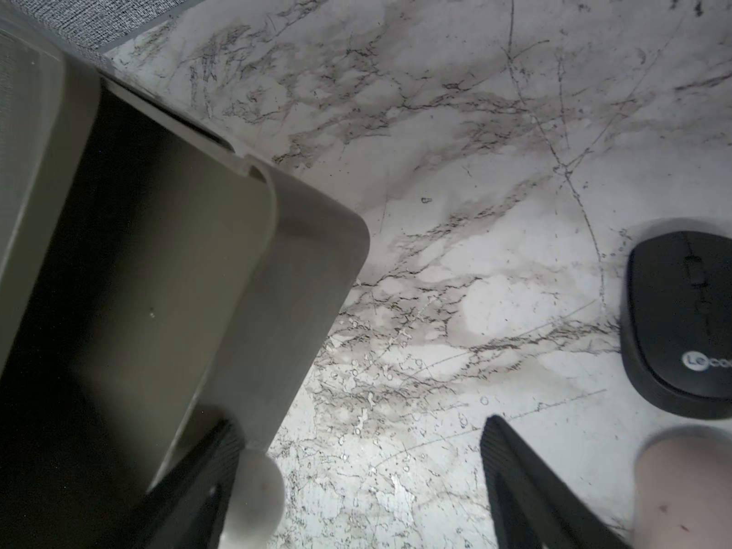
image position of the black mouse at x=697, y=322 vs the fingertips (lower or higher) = Higher
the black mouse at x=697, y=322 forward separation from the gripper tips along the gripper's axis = 2.9 inches
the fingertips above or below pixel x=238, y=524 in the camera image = Above
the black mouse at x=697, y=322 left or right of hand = Right
